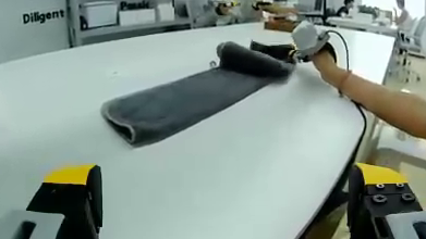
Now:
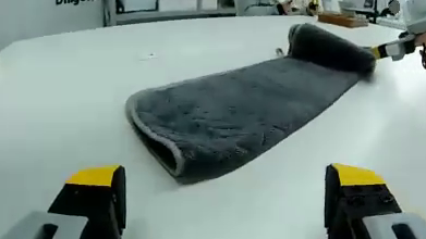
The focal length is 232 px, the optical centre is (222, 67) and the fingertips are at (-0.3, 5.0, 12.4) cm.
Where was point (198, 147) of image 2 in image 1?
[144, 126]
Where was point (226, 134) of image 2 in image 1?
[161, 120]
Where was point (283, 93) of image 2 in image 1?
[204, 96]
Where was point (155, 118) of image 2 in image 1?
[120, 115]
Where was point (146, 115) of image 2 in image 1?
[115, 114]
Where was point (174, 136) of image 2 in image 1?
[131, 122]
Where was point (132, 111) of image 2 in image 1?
[105, 112]
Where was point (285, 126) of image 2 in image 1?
[199, 115]
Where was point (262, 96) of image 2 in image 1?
[189, 98]
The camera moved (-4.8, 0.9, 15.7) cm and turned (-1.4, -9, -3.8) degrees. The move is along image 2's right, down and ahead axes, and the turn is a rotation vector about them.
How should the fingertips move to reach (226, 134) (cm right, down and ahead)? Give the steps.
In image 1: (161, 120)
Lens distortion: too large to triangulate
Depth ≈ 20.4 cm
Right of the camera ≈ 0.3 cm
Down from the camera ≈ 6.1 cm
Offset = (right, down, depth) - fingertips = (0.3, 6.1, 20.4) - (-0.3, 5.0, 12.4) = (0.6, 1.1, 8.0) cm
Between the fingers? no
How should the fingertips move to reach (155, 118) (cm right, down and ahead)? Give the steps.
In image 1: (120, 115)
Lens distortion: too large to triangulate
Depth ≈ 22.7 cm
Right of the camera ≈ -6.9 cm
Down from the camera ≈ 5.3 cm
Offset = (right, down, depth) - fingertips = (-6.9, 5.3, 22.7) - (-0.3, 5.0, 12.4) = (-6.6, 0.3, 10.3) cm
Between the fingers? no
